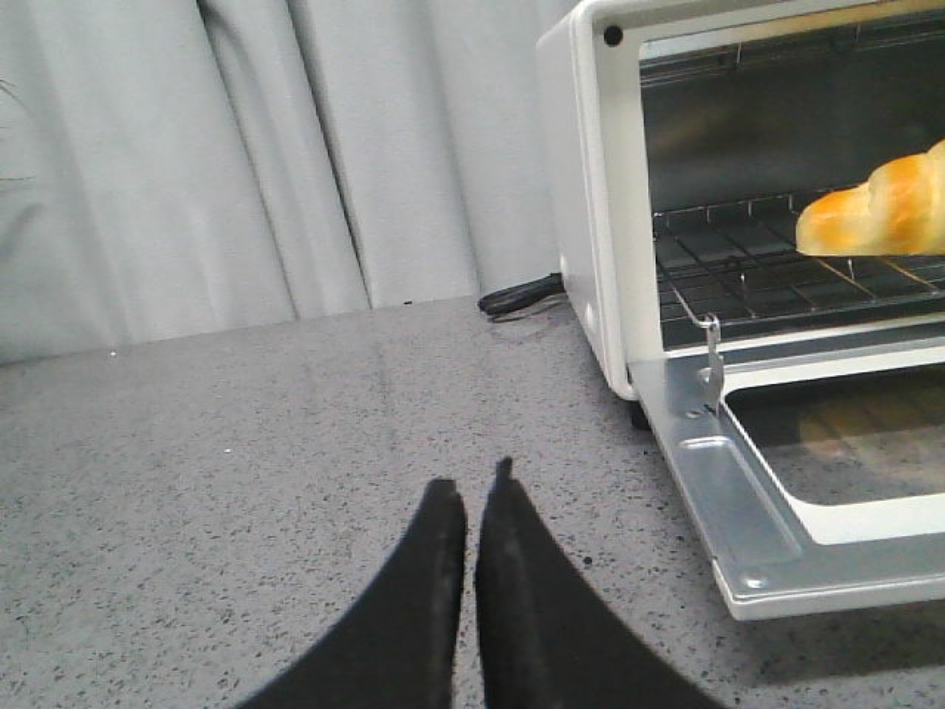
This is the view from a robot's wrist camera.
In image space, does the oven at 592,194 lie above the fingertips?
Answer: yes
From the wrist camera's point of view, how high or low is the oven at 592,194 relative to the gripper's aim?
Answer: up: 1.4 centimetres
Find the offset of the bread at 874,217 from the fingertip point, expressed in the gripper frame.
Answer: right: 17.4 centimetres; up: 0.5 centimetres; forward: 20.9 centimetres
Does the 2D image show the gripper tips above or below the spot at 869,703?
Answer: above
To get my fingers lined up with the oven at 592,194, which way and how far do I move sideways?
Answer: right: 5.5 centimetres
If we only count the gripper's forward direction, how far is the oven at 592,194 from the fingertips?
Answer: 21.9 centimetres
